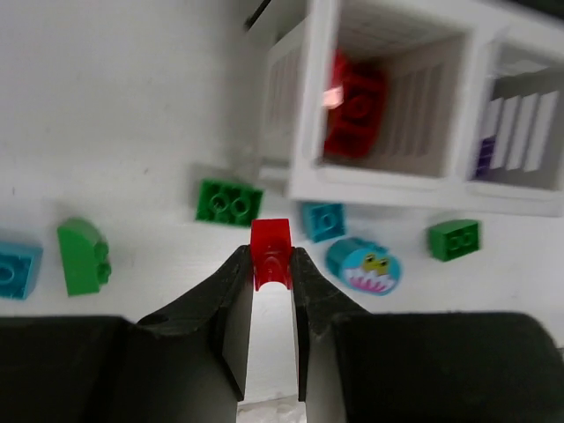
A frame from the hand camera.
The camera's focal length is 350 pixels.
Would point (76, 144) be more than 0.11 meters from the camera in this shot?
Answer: yes
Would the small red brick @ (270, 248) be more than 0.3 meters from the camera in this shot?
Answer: no
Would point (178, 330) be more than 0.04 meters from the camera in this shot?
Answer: yes
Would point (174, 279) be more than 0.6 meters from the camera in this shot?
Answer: no
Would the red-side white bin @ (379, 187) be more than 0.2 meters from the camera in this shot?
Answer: no
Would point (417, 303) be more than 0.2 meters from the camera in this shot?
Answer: yes
